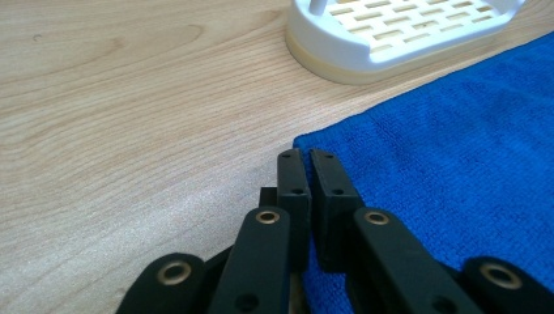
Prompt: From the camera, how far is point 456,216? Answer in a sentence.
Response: Point 456,216 sits 10.1 centimeters from the camera.

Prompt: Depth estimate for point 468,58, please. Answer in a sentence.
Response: The distance between the lens and point 468,58 is 18.4 centimeters.

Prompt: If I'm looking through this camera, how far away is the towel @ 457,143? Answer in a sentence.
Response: The towel @ 457,143 appears at a camera distance of 14.0 centimeters.

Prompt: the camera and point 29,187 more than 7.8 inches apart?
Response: nope

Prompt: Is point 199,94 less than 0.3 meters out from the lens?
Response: yep

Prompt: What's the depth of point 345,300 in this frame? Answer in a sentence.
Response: Along the camera's viewing axis, point 345,300 is 8.1 centimeters out.

